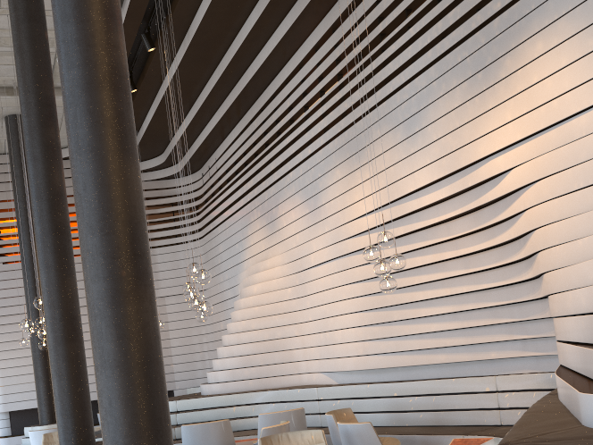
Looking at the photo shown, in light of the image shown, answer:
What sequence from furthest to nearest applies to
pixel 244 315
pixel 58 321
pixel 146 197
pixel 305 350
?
pixel 146 197, pixel 244 315, pixel 305 350, pixel 58 321

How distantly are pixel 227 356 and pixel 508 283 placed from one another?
5.74 m

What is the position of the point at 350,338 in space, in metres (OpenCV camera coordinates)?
(0.68, 1.45, 9.77)

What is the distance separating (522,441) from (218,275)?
12.1m

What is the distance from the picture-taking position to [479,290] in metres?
8.20

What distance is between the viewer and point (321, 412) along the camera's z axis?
10124 mm

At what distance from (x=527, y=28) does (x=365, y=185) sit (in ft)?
10.3

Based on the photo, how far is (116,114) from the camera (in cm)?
437

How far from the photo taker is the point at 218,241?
1512 centimetres

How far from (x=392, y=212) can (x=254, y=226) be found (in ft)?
15.6

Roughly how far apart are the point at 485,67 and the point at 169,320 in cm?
1113

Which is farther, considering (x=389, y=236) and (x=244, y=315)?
(x=244, y=315)

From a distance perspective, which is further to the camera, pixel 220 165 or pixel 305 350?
pixel 220 165

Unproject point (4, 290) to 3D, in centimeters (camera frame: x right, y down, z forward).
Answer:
(-603, 142, 1628)

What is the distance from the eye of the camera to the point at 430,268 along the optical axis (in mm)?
8382

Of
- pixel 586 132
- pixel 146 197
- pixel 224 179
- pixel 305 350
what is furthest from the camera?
pixel 146 197

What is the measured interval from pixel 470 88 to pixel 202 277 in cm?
329

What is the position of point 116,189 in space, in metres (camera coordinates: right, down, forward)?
(-0.96, -0.17, 4.28)

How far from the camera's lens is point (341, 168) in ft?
31.6

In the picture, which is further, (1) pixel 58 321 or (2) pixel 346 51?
(2) pixel 346 51

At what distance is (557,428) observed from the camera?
372cm

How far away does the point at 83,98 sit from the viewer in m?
4.34

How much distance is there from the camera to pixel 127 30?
36.0 ft
